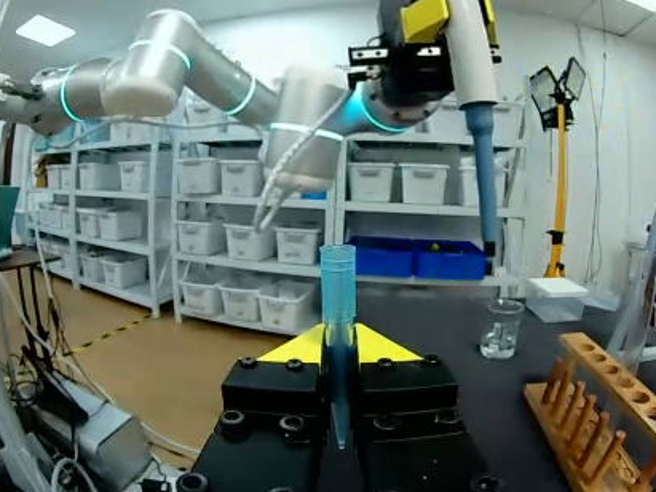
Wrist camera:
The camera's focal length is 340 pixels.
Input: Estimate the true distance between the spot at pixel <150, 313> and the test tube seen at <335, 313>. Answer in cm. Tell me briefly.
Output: Best guess: 277cm.
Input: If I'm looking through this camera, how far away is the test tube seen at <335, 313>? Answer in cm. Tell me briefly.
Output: Roughly 11cm from the viewpoint.
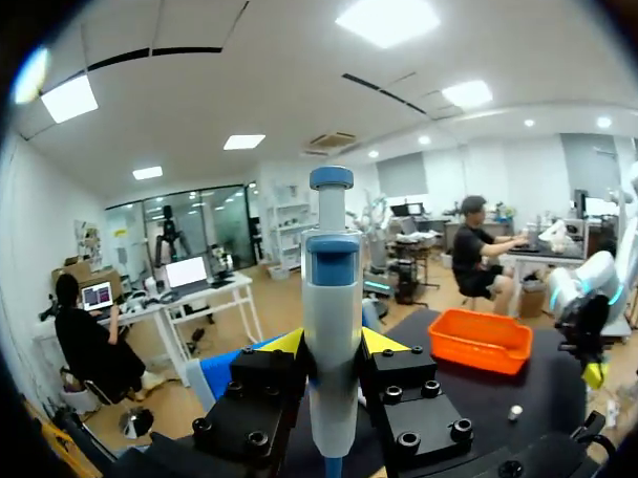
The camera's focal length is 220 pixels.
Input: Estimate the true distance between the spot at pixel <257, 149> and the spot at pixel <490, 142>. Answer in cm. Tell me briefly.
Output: Best guess: 495cm.
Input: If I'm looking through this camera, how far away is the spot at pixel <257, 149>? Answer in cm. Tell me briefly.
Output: Roughly 400cm from the viewpoint.
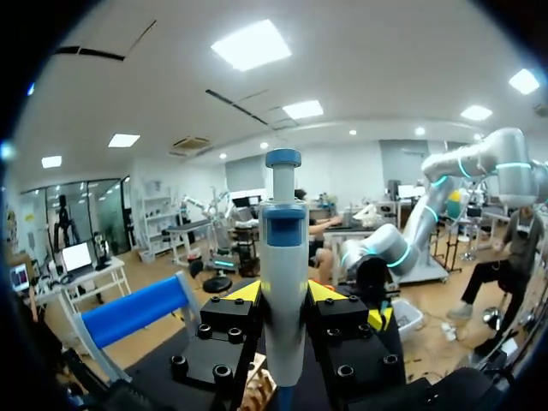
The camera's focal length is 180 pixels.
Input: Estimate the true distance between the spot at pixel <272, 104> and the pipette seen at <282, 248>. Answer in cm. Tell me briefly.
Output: Best guess: 304cm.
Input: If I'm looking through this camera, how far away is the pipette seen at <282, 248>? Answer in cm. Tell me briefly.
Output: Roughly 9cm from the viewpoint.
